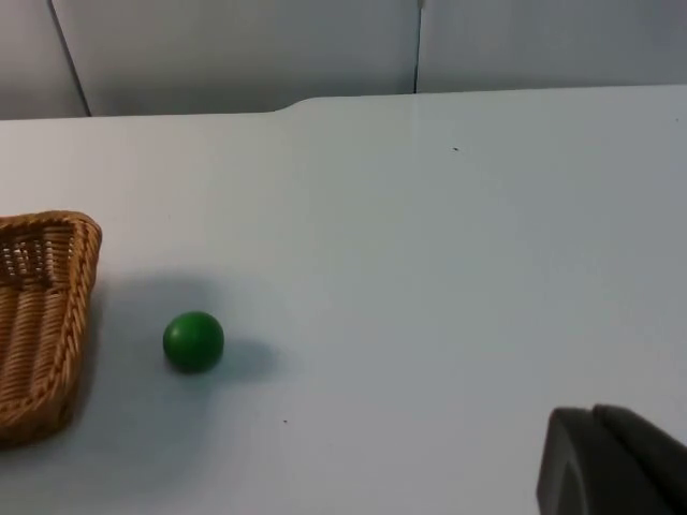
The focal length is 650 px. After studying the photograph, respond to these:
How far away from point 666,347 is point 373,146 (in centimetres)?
34.4

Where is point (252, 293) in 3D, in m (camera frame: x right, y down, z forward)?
(-0.074, 0.014, 0.541)

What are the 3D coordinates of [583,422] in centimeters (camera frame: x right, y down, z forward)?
(4.0, 2.4, 11.0)

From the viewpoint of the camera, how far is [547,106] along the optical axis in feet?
2.403

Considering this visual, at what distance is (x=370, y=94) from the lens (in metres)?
0.795

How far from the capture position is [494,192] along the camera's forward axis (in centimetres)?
62.7

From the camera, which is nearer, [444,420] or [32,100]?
[444,420]

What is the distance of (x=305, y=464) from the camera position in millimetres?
427

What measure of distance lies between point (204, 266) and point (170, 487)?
20.5cm

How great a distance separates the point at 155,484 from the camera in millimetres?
420

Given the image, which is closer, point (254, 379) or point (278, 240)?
point (254, 379)

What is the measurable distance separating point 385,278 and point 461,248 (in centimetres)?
7.6

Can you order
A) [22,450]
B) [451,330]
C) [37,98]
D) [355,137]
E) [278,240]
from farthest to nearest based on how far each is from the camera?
[37,98], [355,137], [278,240], [451,330], [22,450]

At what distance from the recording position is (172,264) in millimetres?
569

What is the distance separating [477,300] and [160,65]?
481 mm

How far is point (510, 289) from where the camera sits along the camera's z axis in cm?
53.6

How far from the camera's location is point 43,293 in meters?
0.527

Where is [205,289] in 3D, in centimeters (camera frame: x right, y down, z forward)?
(-11.4, 1.1, 54.7)

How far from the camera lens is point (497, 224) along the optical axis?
0.594 metres

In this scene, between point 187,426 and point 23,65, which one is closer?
point 187,426

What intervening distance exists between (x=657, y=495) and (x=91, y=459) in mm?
413

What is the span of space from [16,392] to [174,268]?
0.160 m

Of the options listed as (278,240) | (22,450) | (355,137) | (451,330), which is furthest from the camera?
(355,137)
